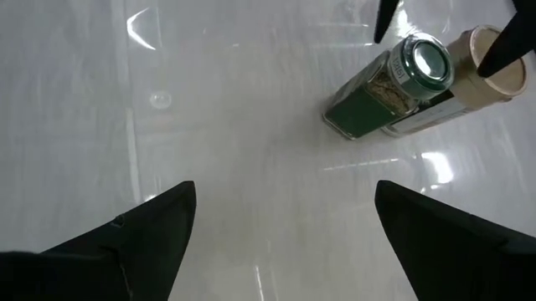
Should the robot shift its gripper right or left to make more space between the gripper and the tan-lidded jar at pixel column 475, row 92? left
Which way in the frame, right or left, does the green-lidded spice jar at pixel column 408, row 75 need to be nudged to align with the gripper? left
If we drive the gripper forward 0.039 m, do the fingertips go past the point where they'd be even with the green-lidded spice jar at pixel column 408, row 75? nope
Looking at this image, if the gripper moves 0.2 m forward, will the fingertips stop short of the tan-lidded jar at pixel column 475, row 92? nope
